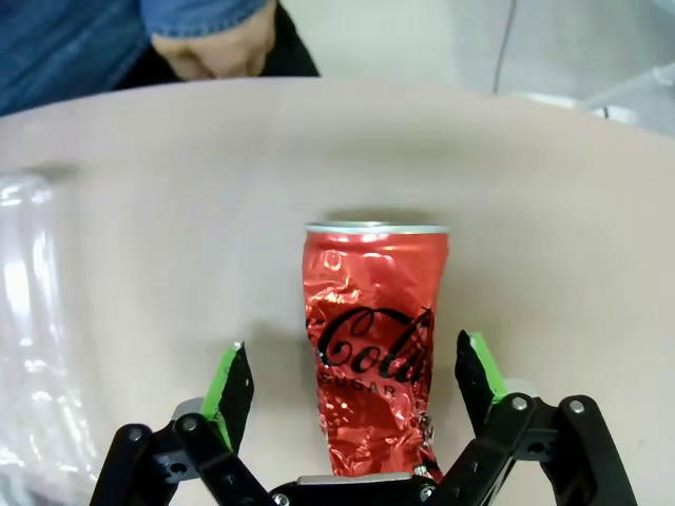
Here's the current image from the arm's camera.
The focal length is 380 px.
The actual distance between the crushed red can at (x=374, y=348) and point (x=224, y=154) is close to 10 cm.
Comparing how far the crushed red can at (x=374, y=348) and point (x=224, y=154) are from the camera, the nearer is the crushed red can at (x=374, y=348).
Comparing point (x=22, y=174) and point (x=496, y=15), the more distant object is point (x=496, y=15).
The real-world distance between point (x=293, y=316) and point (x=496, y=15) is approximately 92 cm.
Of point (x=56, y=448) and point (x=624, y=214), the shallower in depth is point (x=624, y=214).
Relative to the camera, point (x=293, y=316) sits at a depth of 15 cm.
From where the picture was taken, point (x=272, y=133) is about 15 cm away.
